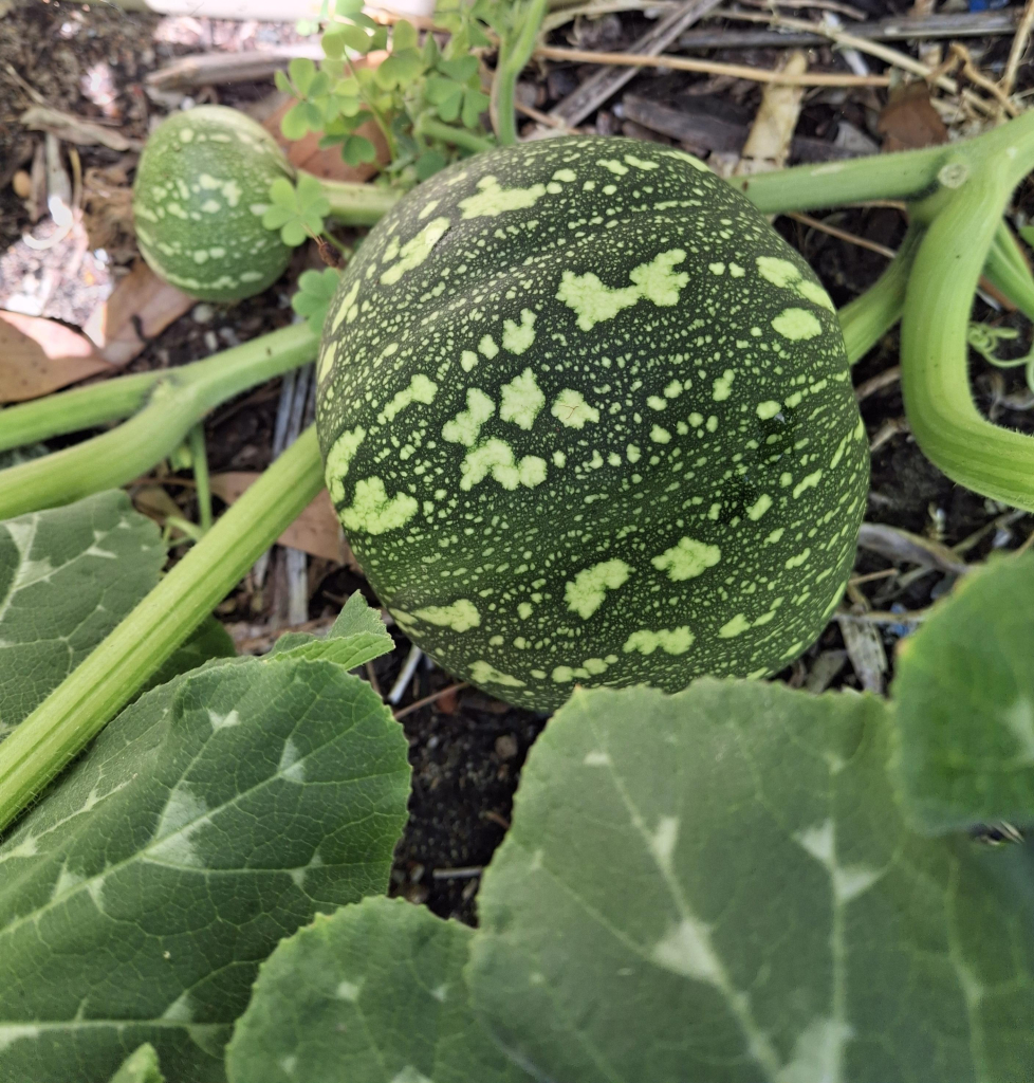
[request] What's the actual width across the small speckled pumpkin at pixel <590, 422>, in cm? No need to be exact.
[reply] 15
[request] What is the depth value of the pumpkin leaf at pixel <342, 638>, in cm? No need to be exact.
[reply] 31
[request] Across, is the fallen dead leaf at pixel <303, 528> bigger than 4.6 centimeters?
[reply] No.
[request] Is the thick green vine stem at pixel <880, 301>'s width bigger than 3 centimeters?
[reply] No.
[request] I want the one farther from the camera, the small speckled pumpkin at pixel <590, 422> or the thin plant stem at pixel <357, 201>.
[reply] thin plant stem
